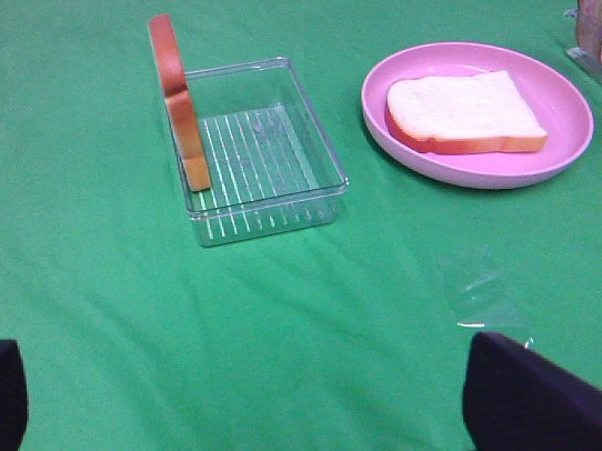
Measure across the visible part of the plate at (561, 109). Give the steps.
True size ~ 21.1 cm
Edges: (363, 115), (591, 115)
Apparent size = 591 - 363 = 228 px
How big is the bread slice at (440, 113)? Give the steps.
True size ~ 13.3 cm
Edges: (385, 115), (531, 110)
Apparent size = sqrt((531 - 385)**2 + (115 - 110)**2) = 146 px
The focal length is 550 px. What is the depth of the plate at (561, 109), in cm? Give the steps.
Depth = focal length * true size / apparent size = 550 * 21.1 / 228 = 50.9 cm
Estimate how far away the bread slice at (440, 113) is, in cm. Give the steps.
Depth = focal length * true size / apparent size = 550 * 13.3 / 146 = 50.1 cm
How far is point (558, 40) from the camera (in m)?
0.65
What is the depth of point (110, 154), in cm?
54.1
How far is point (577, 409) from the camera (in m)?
0.09
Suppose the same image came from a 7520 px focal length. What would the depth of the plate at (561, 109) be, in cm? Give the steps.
Depth = focal length * true size / apparent size = 7520 * 21.1 / 228 = 695.9 cm
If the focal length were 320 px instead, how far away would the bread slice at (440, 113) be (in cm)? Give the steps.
Depth = focal length * true size / apparent size = 320 * 13.3 / 146 = 29.2 cm
